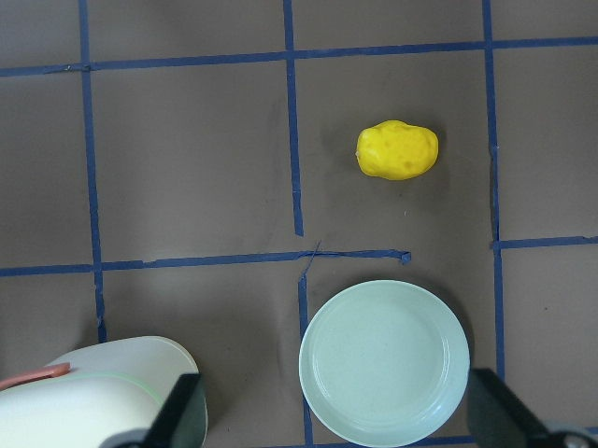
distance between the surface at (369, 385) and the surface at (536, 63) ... 0.43 meters.
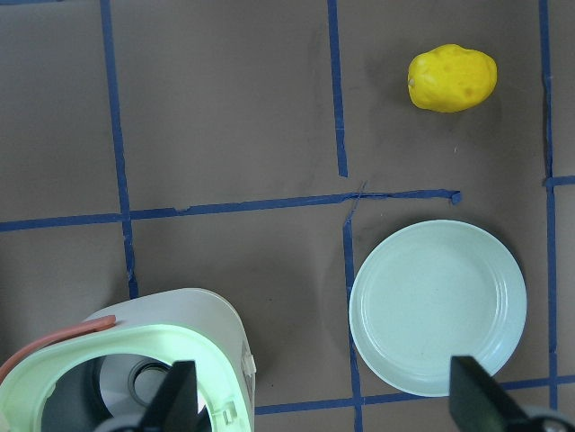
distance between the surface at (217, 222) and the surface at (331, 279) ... 0.14 meters.
